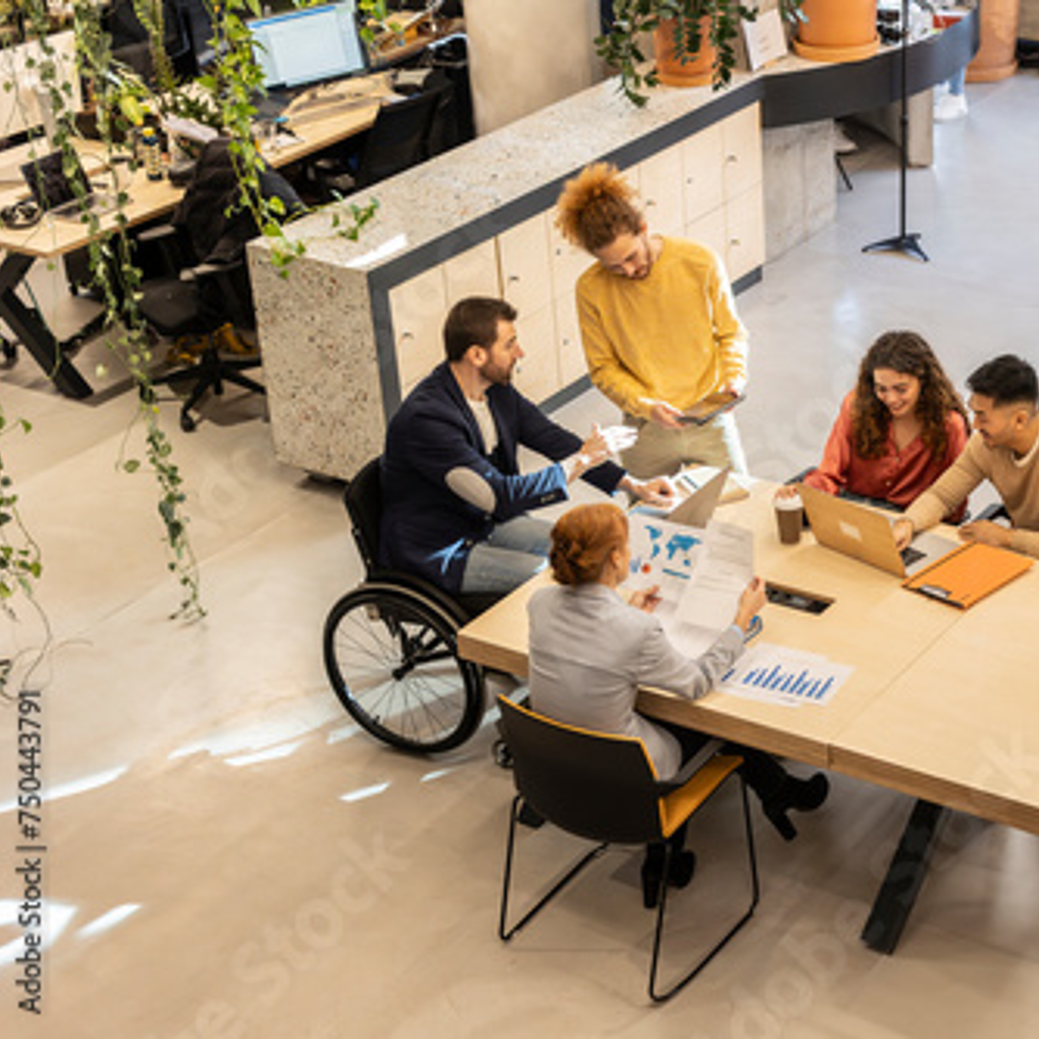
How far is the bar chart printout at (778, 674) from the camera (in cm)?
428.9
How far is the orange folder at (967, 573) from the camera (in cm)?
462.1
